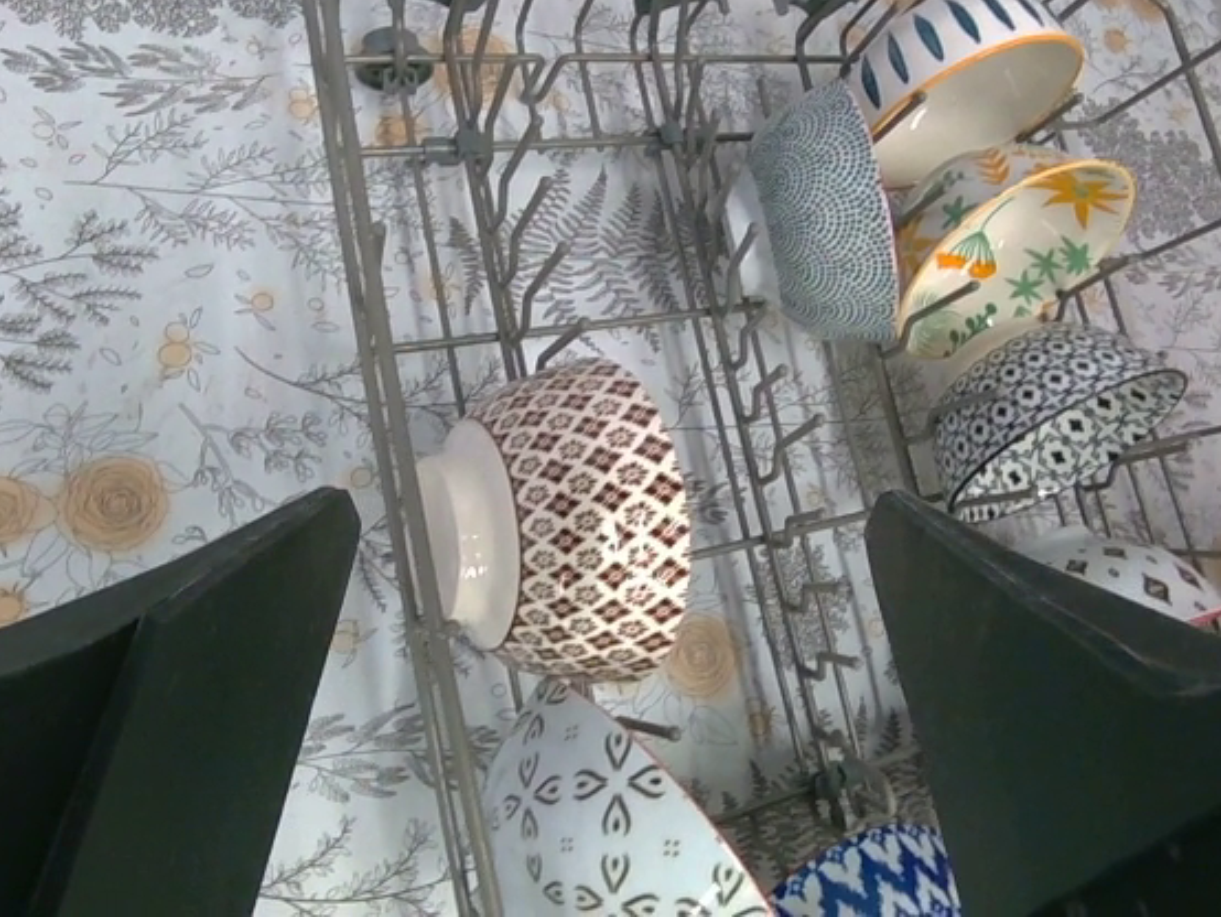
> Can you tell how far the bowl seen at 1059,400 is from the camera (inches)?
13.3
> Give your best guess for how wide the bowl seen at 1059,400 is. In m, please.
0.097
